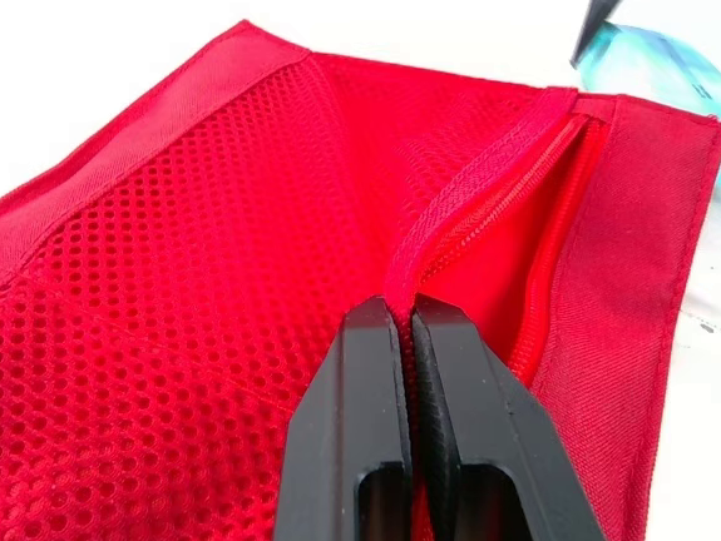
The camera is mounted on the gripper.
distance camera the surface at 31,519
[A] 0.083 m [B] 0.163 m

A

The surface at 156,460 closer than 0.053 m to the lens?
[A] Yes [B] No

B

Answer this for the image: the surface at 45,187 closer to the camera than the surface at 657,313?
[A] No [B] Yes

A

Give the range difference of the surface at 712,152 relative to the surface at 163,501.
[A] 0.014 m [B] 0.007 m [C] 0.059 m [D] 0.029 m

C

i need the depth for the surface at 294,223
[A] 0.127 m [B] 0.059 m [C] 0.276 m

A

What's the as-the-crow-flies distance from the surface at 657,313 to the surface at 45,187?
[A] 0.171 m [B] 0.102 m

A

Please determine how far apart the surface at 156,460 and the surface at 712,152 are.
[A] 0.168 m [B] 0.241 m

A

